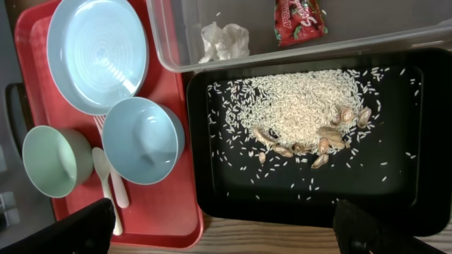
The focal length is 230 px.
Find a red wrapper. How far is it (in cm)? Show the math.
Location: (300, 27)
Opposite edges: (275, 22), (323, 22)
Span in the image = 323 - 275 = 48 px
Real span ≈ 5.3 cm
Depth = focal length · real span / span in the image = 230 · 5.3 / 48 = 25.4 cm
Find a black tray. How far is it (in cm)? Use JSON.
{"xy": [408, 201], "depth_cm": 26.3}
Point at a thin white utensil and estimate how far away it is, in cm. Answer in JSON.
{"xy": [123, 201], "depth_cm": 37.9}
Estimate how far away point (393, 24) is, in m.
0.241
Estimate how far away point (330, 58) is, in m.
0.245
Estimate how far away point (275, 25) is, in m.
0.266
